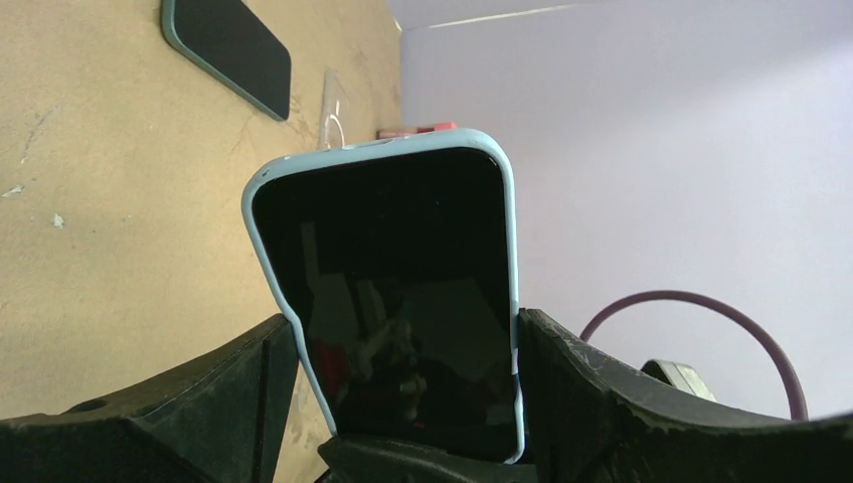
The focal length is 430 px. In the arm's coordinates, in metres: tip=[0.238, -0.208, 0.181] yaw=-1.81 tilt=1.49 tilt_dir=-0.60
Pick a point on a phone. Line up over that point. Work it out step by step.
Phone: at (380, 216)
Where the gripper would land: (9, 334)
Gap right in the picture ≈ -0.044 m, ignoring height (the point only appears right of the landing spot because of the viewpoint)
Gap up in the picture ≈ 0.018 m
Picture right, in the arm's axes = (cos(yaw), sin(yaw)) = (cos(-1.81), sin(-1.81)) = (-0.237, -0.972)
Picture up, in the arm's axes = (-sin(yaw), cos(yaw)) = (0.972, -0.237)
Move = gap right × picture right + gap up × picture up = -0.044 × (-0.237, -0.972) + 0.018 × (0.972, -0.237) = (0.028, 0.039) m
New position = tip + move = (0.238, -0.208) + (0.028, 0.039) = (0.266, -0.169) m
Length of the move = √(0.028² + 0.039²) = 0.048 m
Lined up before the move (within 0.02 m)? 0.048 ≥ 0.02, so no
